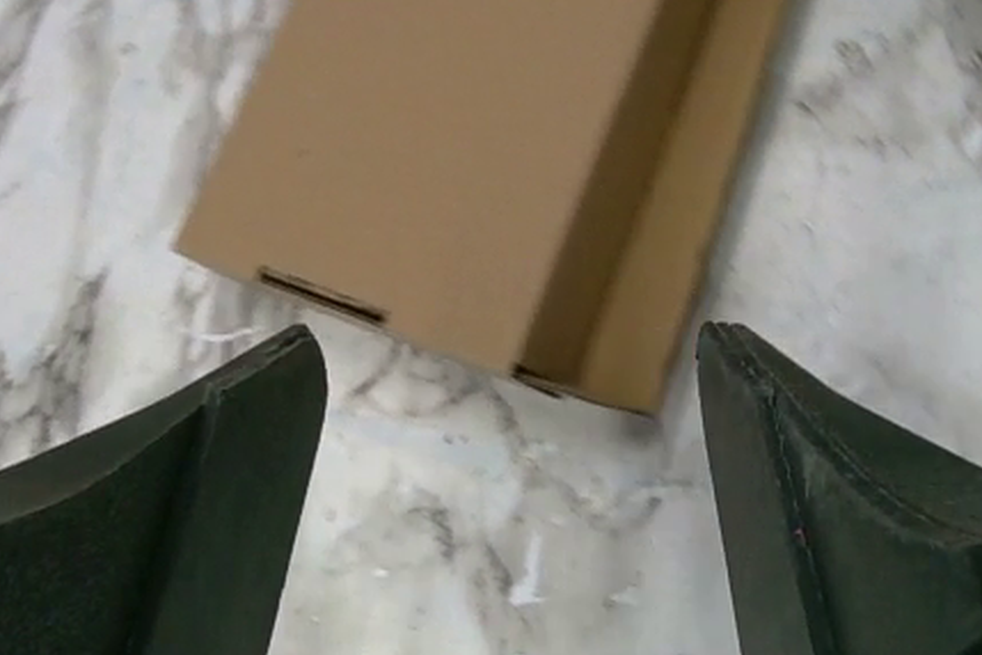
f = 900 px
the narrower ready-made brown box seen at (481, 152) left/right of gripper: Left.
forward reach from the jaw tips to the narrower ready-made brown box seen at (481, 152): 3 in.
